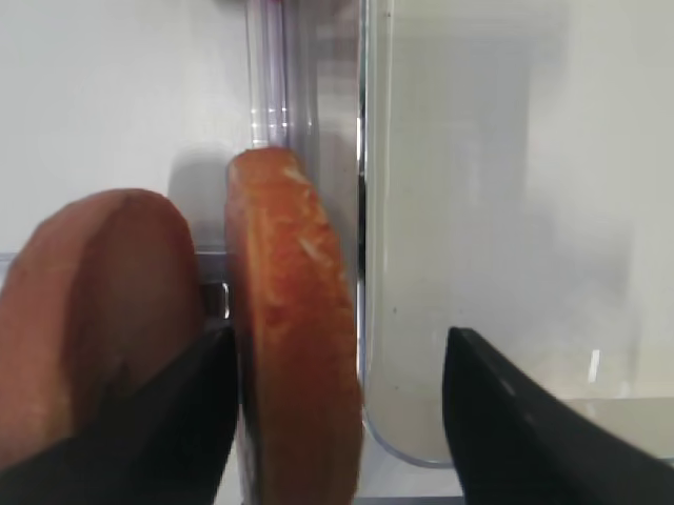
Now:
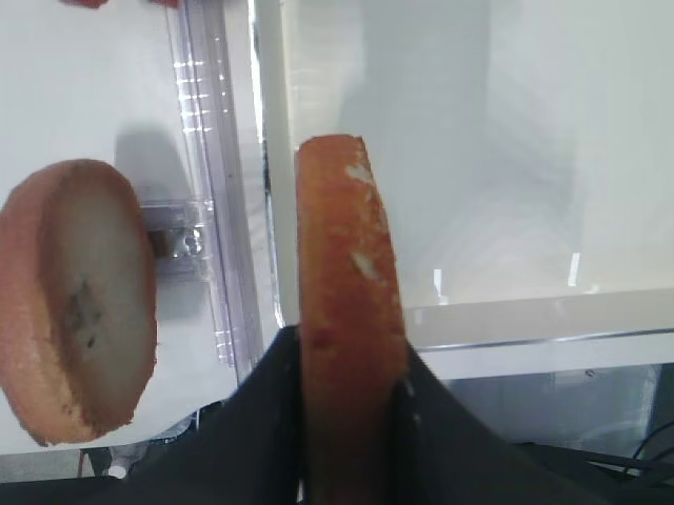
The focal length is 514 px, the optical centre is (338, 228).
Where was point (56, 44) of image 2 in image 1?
[112, 51]
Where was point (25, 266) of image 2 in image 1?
[47, 336]
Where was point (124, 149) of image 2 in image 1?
[181, 182]
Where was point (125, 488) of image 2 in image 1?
on the gripper
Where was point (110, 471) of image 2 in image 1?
out of view
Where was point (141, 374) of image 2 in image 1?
hidden
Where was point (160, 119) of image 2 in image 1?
[227, 147]
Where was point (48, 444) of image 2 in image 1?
out of view
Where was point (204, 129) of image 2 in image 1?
hidden
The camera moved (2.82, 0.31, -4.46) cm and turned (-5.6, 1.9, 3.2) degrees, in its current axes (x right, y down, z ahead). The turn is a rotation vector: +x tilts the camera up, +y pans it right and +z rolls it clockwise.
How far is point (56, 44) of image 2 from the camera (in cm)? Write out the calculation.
Same point in image 1: (112, 51)
Lens distortion: small
Corrected for the turn = (112, 51) rotated by (5.6, -1.9, -3.2) degrees = (70, 4)
Shift in y = 4 - 44 = -40 px
Pixels from centre = 4 - 228 = -224 px
Depth = (focal length × move down - pixels from centre × move ahead) / shift = (514 × 0.31 - (-224) × (-4.46)) / (-40) = (159.34 - 999.04) / (-40) = -839.7 / (-40) = 21.0 cm
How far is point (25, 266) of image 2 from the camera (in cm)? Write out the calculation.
Same point in image 1: (47, 336)
Lens distortion: small
Corrected for the turn = (47, 336) rotated by (5.6, -1.9, -3.2) degrees = (34, 302)
Shift in y = 302 - 266 = 36 px
Pixels from centre = 302 - 228 = 74 px
Depth = (focal length × move down - pixels from centre × move ahead) / shift = (514 × 0.31 - 74 × (-4.46)) / 36 = (159.34 - (-330.04)) / 36 = 489.38 / 36 = 13.6 cm
